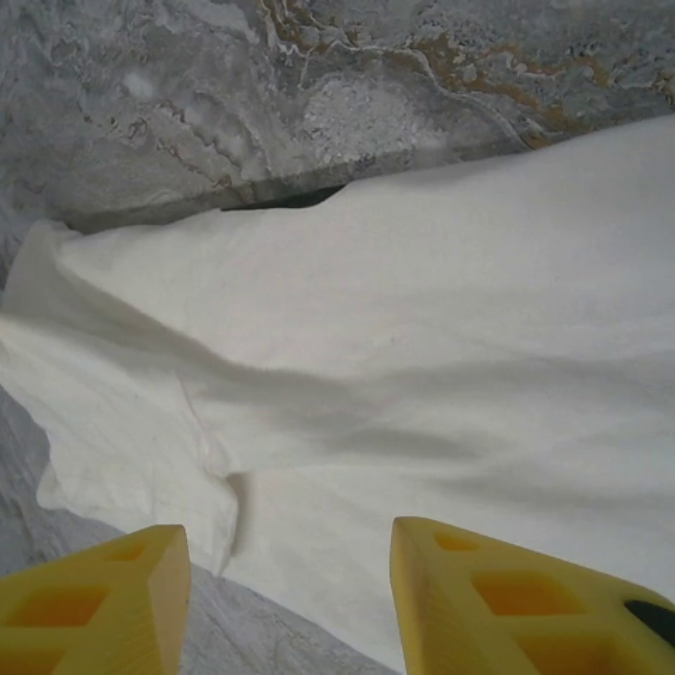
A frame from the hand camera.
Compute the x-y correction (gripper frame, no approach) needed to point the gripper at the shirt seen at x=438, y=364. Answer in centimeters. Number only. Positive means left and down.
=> -5.7, 2.4
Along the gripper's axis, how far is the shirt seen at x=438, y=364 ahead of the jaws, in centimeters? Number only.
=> 11.0
